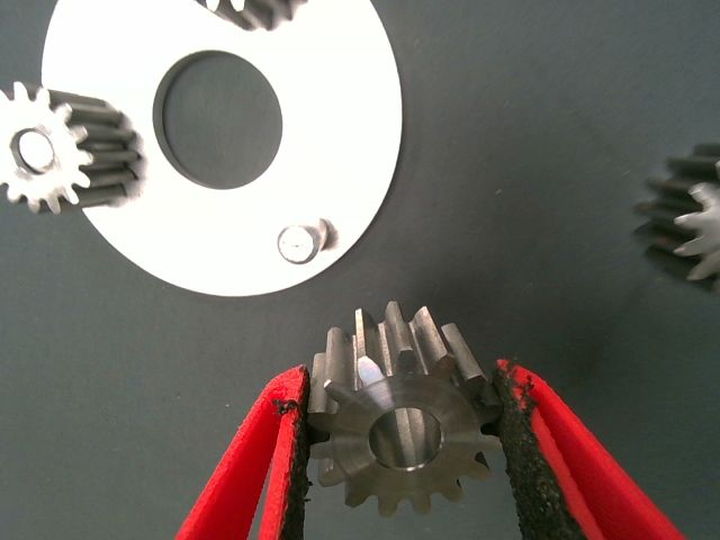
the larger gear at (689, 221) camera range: 0.139 m
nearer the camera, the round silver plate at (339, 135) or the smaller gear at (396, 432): the smaller gear
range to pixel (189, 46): 0.155 m
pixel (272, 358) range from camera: 0.190 m
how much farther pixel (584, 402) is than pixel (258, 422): 0.107 m
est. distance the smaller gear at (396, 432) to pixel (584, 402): 0.130 m
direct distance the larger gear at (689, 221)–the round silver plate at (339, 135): 0.122 m
